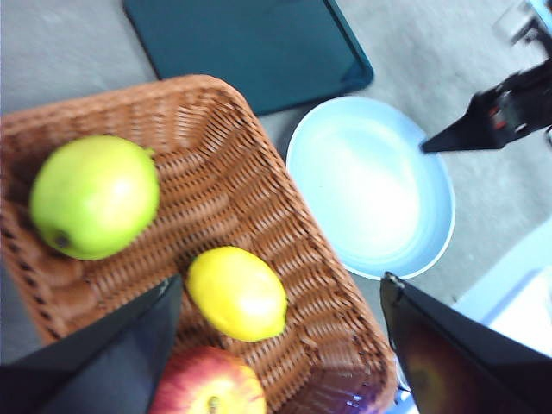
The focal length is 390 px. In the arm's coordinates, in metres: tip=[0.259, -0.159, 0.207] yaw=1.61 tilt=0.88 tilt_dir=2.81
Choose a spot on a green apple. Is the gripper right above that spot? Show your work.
Green apple: pixel (95, 193)
Spot straight below the gripper: (179, 347)
Gap right in the image ≈ -0.071 m
Gap up in the image ≈ 0.076 m
Image right, in the arm's axes = (cos(yaw), sin(yaw)) = (cos(1.61), sin(1.61)) = (-0.039, 0.999)
Image up, in the arm's axes = (-sin(yaw), cos(yaw)) = (-0.999, -0.039)
Move = gap right × image right + gap up × image up = -0.071 × (-0.039, 0.999) + 0.076 × (-0.999, -0.039) = (-0.073, -0.074) m
New position = tip + move = (0.259, -0.159) + (-0.073, -0.074) = (0.186, -0.233) m
Length of the move = √((-0.073)² + (-0.074)²) = 0.104 m
Lined up (within 0.02 m)? 0.104 ≥ 0.02, so no
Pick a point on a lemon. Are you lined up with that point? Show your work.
Lemon: pixel (233, 286)
Spot straight below the gripper: (179, 347)
Gap right in the image ≈ 0.022 m
Gap up in the image ≈ 0.033 m
Image right, in the arm's axes = (cos(yaw), sin(yaw)) = (cos(1.61), sin(1.61)) = (-0.039, 0.999)
Image up, in the arm's axes = (-sin(yaw), cos(yaw)) = (-0.999, -0.039)
Move = gap right × image right + gap up × image up = 0.022 × (-0.039, 0.999) + 0.033 × (-0.999, -0.039) = (-0.034, 0.021) m
New position = tip + move = (0.259, -0.159) + (-0.034, 0.021) = (0.225, -0.138) m
Length of the move = √((-0.034)² + 0.021²) = 0.040 m
Lined up (within 0.02 m)? 0.040 ≥ 0.02, so no
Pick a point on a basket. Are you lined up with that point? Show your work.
Basket: pixel (228, 191)
Spot straight below the gripper: (179, 347)
Gap right in the image ≈ 0.027 m
Gap up in the image ≈ 0.130 m
Image right, in the arm's axes = (cos(yaw), sin(yaw)) = (cos(1.61), sin(1.61)) = (-0.039, 0.999)
Image up, in the arm's axes = (-sin(yaw), cos(yaw)) = (-0.999, -0.039)
Move = gap right × image right + gap up × image up = 0.027 × (-0.039, 0.999) + 0.130 × (-0.999, -0.039) = (-0.131, 0.022) m
New position = tip + move = (0.259, -0.159) + (-0.131, 0.022) = (0.128, -0.137) m
Length of the move = √((-0.131)² + 0.022²) = 0.133 m
Lined up (within 0.02 m)? 0.133 ≥ 0.02, so no
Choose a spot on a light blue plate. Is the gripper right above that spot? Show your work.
Light blue plate: pixel (378, 194)
Spot straight below the gripper: (179, 347)
Gap right in the image ≈ 0.205 m
Gap up in the image ≈ 0.170 m
Image right, in the arm's axes = (cos(yaw), sin(yaw)) = (cos(1.61), sin(1.61)) = (-0.039, 0.999)
Image up, in the arm's axes = (-sin(yaw), cos(yaw)) = (-0.999, -0.039)
Move = gap right × image right + gap up × image up = 0.205 × (-0.039, 0.999) + 0.170 × (-0.999, -0.039) = (-0.178, 0.198) m
New position = tip + move = (0.259, -0.159) + (-0.178, 0.198) = (0.081, 0.039) m
Length of the move = √((-0.178)² + 0.198²) = 0.266 m
Lined up (within 0.02 m)? 0.266 ≥ 0.02, so no
